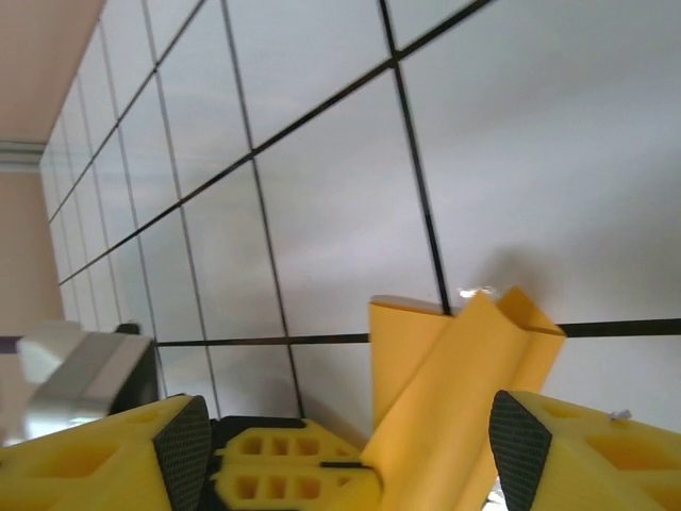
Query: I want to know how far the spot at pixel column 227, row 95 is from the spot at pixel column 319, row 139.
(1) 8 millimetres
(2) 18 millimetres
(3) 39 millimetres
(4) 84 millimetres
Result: 4
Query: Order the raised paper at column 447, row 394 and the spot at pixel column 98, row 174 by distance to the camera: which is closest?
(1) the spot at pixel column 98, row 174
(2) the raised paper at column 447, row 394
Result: 2
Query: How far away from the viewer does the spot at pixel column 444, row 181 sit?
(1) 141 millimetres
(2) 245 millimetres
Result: 1
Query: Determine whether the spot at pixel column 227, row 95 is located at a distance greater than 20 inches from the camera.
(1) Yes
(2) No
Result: 2
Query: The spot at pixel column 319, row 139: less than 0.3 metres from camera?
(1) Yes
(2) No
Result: 1
